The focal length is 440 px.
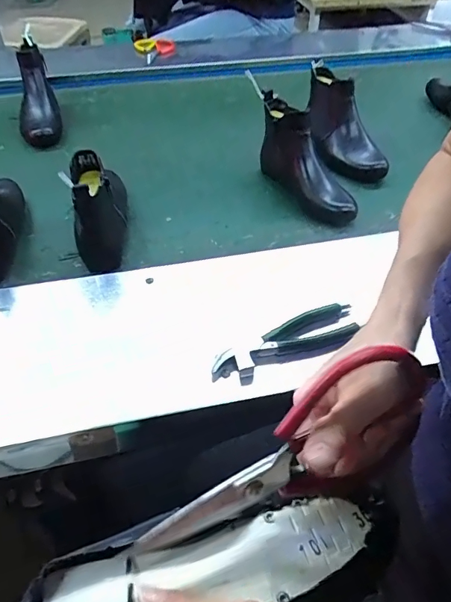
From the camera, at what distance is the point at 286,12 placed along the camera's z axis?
1449 millimetres

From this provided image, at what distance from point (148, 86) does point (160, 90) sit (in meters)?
0.03

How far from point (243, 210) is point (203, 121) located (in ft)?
1.47

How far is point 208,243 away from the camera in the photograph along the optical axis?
27.61 inches

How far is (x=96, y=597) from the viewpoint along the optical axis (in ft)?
0.82

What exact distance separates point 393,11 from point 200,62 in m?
1.09

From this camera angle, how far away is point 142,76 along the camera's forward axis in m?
1.13

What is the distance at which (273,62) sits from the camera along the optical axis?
125.6cm

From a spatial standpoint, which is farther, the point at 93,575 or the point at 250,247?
the point at 250,247

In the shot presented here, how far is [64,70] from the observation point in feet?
3.67

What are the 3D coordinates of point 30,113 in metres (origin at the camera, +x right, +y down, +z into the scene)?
(-0.399, -0.384, 0.912)

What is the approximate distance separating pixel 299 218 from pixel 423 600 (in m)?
0.55

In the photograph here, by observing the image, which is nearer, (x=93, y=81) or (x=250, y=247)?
(x=250, y=247)

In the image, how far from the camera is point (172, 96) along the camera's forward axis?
110.0 centimetres

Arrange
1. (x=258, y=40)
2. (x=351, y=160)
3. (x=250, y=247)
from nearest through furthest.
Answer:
(x=250, y=247) < (x=351, y=160) < (x=258, y=40)

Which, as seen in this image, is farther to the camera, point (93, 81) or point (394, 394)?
point (93, 81)

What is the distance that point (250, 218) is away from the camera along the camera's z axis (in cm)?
74.1

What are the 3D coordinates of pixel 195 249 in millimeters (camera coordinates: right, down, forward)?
(-47, -79, 688)

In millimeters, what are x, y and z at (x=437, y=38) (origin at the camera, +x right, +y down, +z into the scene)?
(659, -814, 1379)

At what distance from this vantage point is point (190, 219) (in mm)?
747

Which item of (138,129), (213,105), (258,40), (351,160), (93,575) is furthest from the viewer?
(258,40)

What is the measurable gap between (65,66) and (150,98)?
25.4cm

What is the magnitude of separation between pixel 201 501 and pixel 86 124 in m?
0.92
